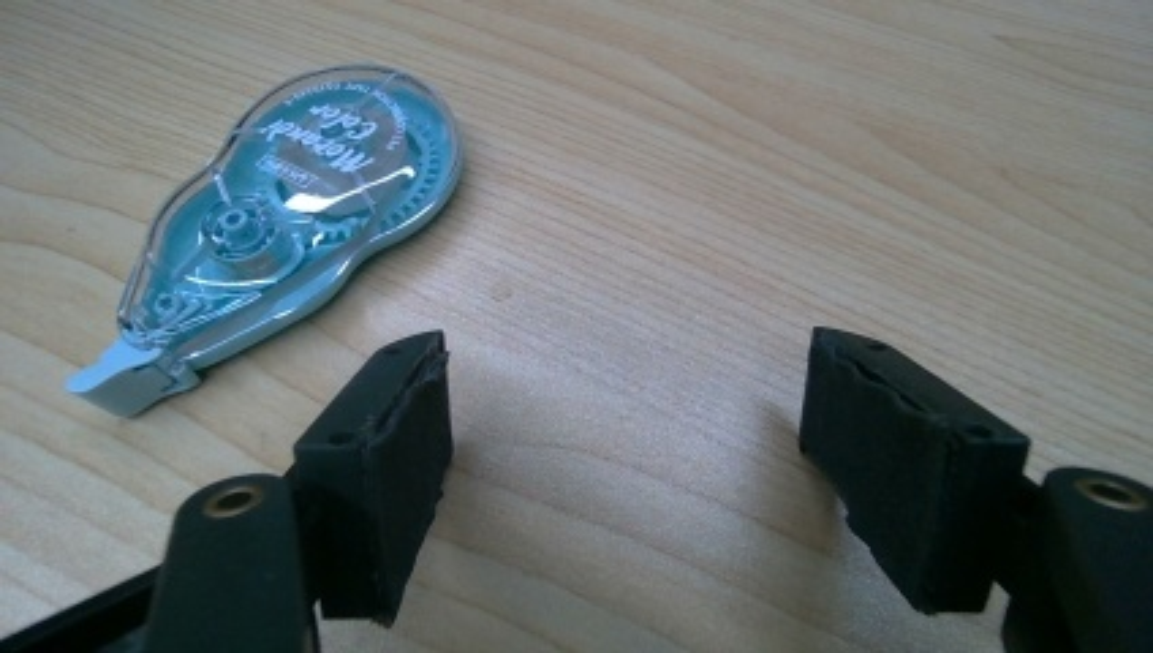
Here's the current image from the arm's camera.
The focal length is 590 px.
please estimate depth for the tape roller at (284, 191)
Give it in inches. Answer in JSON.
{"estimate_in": 4.9}
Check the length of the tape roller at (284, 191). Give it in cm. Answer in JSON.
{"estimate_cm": 8.6}
